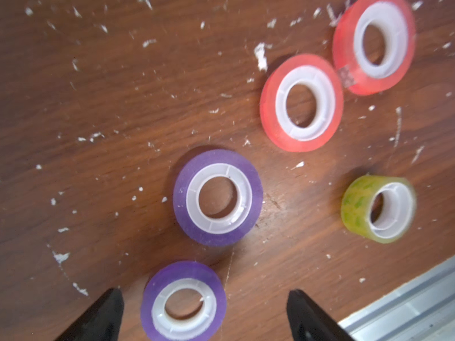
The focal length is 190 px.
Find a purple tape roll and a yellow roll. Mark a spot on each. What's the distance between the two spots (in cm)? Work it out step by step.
Purple tape roll: at (184, 275), depth: about 11.6 cm
Yellow roll: at (386, 230), depth: about 13.1 cm
Difference in the image plane: about 13.9 cm
Depth difference = 13.1 - 11.6 = 1.5 cm
Straight-line distance = sqrt(difference in the image plane^2 + depth difference^2) = sqrt(13.9^2 + 1.5^2) = 14.0 cm
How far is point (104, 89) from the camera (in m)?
0.10
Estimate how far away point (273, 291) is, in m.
0.14
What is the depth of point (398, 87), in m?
0.14
